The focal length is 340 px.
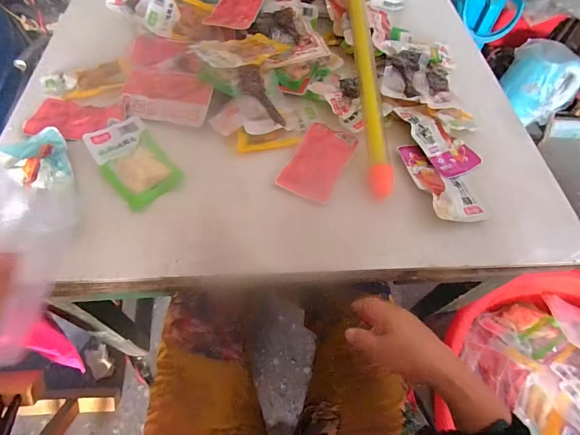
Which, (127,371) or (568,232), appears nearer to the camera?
(568,232)

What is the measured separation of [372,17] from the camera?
63.8 cm

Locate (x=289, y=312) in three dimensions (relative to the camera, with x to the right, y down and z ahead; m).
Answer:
(-0.002, 0.230, 0.837)

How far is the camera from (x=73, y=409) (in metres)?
0.677

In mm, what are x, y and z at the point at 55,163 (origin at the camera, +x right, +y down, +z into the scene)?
(-306, -71, 451)

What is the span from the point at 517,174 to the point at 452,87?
0.214 metres

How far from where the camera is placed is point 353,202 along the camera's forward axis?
0.461 meters

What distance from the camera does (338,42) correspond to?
2.028 feet

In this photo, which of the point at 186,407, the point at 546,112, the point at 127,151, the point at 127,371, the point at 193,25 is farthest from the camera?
the point at 546,112

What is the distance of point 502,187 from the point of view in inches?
19.02

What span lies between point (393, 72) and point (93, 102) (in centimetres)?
47.8

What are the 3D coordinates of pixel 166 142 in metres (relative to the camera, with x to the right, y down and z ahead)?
(-0.176, -0.107, 0.490)

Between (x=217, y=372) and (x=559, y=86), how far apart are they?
1.212m

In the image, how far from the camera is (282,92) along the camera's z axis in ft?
1.784

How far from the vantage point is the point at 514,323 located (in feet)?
2.366

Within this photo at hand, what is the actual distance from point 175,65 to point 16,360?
43.8 centimetres

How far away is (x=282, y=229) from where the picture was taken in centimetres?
44.7

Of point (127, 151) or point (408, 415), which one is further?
point (127, 151)

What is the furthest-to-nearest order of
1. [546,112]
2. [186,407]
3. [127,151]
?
[546,112], [127,151], [186,407]

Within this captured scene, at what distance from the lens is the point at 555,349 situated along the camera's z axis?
694 mm

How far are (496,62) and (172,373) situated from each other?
1.289m

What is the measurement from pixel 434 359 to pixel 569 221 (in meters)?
0.300

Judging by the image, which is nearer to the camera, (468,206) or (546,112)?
(468,206)
